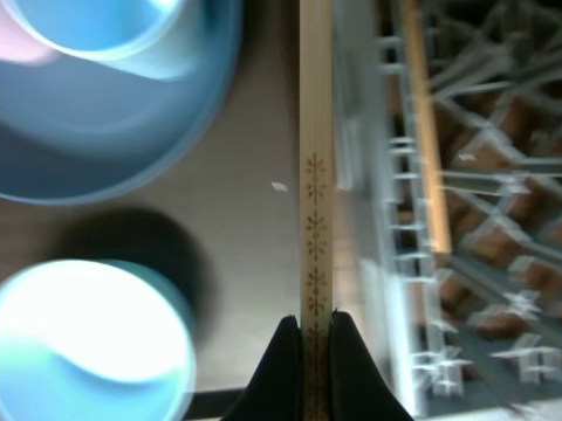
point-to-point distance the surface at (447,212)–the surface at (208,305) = 6.8 inches
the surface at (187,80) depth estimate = 9.2 inches
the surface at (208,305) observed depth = 10.3 inches
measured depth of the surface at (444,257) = 9.2 inches
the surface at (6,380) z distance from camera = 9.2 inches
